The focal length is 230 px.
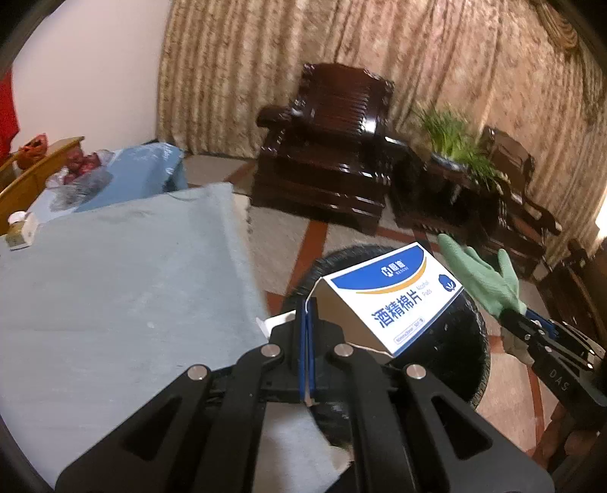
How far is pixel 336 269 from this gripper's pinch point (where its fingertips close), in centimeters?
23.2

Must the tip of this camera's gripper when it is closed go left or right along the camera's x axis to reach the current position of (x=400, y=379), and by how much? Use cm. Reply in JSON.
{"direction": "right", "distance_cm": 3.2}

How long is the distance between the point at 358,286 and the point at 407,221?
158.4cm

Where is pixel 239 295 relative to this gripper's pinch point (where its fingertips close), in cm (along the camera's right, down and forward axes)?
(-9.0, 2.8, 17.1)

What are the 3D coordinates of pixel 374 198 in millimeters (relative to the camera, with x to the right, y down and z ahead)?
(391, -288, 1270)

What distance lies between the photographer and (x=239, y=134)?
1.968 m

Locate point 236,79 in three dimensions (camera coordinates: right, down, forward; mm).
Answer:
(-630, -1536, 1628)

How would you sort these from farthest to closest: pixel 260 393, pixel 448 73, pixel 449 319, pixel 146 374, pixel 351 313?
pixel 448 73 → pixel 449 319 → pixel 146 374 → pixel 351 313 → pixel 260 393

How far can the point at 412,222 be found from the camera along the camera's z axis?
1.533 metres

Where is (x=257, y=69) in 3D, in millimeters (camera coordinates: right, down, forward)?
(-423, -1575, 1575)

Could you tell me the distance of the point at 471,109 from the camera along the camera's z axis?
1355 mm

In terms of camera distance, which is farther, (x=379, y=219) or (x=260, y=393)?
(x=379, y=219)

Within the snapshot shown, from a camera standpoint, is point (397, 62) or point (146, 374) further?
point (397, 62)

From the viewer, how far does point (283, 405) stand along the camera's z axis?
0.209 m

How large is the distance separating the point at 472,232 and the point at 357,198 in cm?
103.5

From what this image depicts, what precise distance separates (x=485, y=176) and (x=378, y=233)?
944mm

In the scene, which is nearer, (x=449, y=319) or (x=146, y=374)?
(x=146, y=374)

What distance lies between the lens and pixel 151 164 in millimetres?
649

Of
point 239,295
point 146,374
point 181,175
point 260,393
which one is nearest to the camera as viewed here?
point 260,393

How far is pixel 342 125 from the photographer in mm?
1561

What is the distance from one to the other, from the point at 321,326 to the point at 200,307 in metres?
0.247

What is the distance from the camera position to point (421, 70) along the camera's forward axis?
4.174 ft

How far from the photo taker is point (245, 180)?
5.659 feet

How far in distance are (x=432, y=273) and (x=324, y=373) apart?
10.9 cm

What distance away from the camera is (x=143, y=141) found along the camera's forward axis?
5.947ft

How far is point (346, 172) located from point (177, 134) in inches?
75.08

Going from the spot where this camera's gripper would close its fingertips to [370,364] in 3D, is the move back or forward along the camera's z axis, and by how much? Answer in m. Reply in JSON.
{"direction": "back", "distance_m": 0.061}
